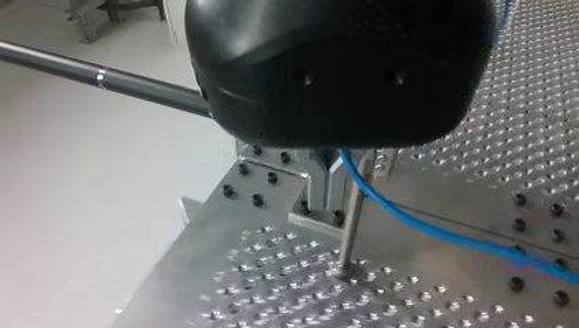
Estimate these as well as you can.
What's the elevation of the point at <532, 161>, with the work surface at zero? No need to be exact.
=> Its height is 0mm.
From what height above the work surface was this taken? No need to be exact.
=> It's 272mm up.
